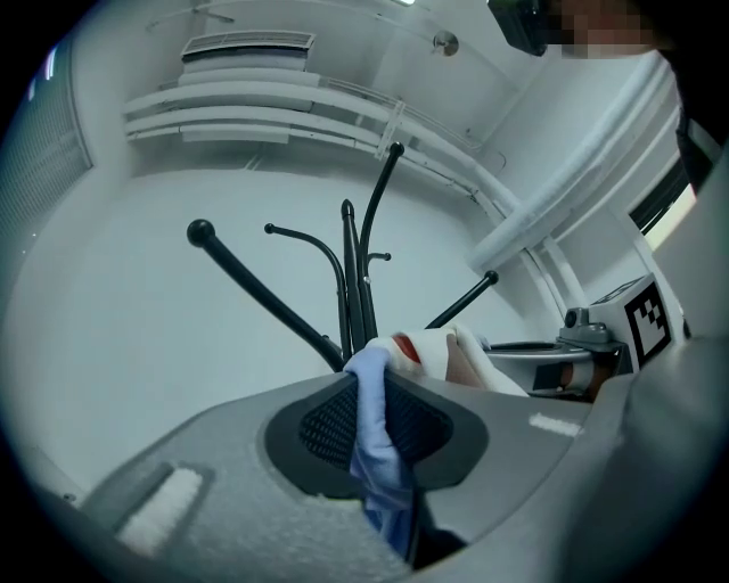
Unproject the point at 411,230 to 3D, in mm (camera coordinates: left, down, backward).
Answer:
(-305, -399, -1152)

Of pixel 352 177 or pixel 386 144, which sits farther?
pixel 352 177

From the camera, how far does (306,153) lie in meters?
1.273

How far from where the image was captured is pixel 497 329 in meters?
0.983

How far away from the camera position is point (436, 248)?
3.770 feet

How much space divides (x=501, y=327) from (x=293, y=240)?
4.653 ft

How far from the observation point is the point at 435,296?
0.915 meters

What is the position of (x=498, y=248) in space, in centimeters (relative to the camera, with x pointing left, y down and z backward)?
(-90.2, -26.8, -101.1)

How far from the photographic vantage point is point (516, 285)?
126.7cm

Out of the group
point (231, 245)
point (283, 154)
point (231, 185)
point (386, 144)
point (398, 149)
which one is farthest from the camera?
point (283, 154)

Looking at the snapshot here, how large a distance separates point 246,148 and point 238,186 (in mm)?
659

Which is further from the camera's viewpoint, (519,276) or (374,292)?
(519,276)

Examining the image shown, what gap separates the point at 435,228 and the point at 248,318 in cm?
136.5

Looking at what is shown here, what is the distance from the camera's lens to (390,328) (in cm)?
72.1

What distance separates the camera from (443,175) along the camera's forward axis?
4.113ft

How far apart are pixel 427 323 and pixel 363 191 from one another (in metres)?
1.042

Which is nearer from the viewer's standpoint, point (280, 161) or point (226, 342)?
point (226, 342)

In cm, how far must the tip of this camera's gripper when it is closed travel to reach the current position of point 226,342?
62.2

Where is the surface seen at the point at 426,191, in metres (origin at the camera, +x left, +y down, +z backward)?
(-0.619, -1.018, -1.639)

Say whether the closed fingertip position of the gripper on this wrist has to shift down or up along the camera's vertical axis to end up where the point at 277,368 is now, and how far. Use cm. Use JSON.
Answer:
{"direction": "down", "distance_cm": 21.4}

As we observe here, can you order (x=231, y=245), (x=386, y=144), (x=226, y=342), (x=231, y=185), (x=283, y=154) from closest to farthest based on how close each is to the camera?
(x=226, y=342) < (x=231, y=245) < (x=231, y=185) < (x=386, y=144) < (x=283, y=154)

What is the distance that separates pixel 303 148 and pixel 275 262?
4.482ft

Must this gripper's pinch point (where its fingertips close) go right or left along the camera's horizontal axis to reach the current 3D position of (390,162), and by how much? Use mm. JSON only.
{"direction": "right", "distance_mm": 24}

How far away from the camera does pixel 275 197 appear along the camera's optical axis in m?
0.876

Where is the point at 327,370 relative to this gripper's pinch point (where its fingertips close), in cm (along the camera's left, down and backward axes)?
(14.9, 23.5, -43.9)

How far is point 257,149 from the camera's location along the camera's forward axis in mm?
1088

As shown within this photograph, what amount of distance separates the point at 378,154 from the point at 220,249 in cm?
134.7
